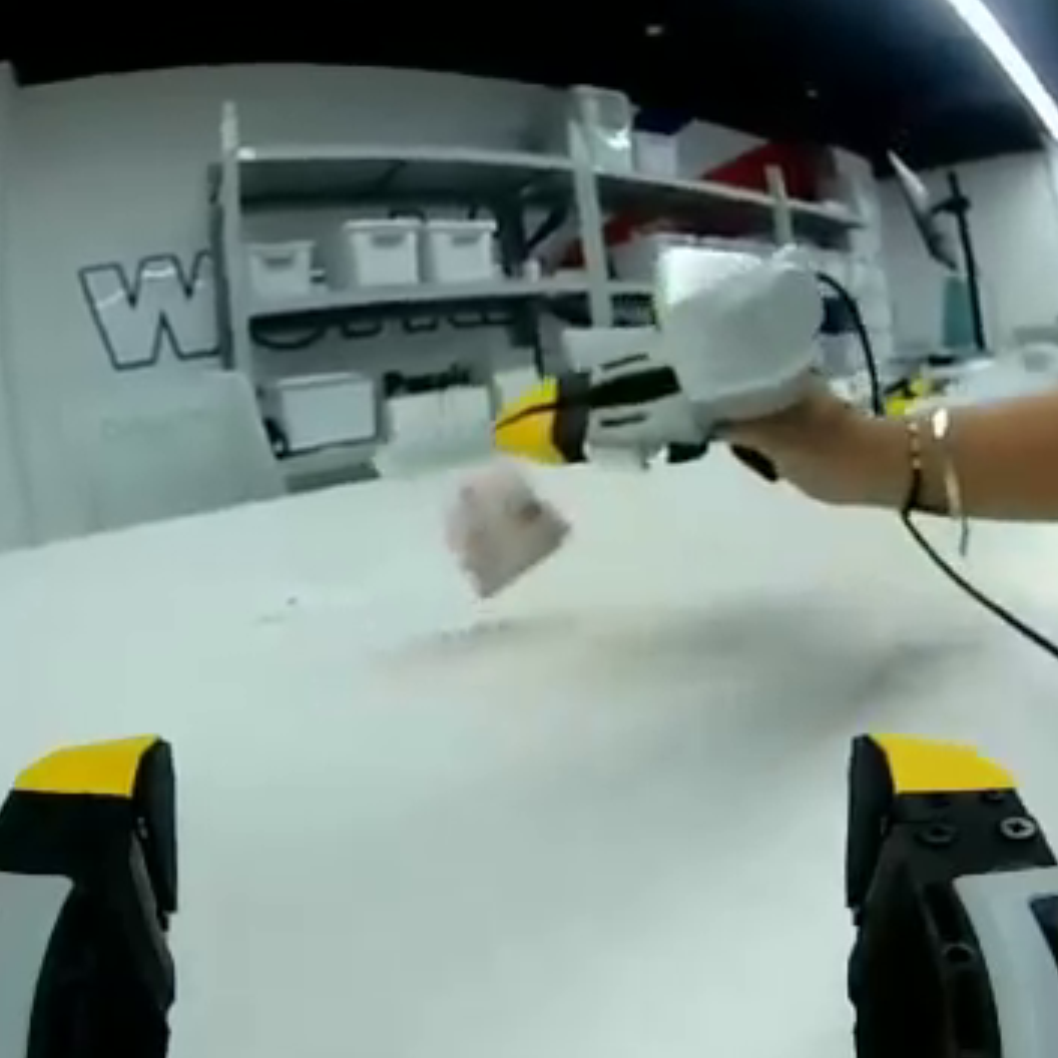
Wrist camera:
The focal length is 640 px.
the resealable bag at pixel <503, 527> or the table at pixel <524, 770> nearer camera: The table.
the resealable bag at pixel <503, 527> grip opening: 0.06 m.
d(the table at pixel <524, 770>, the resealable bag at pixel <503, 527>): 0.17 m.
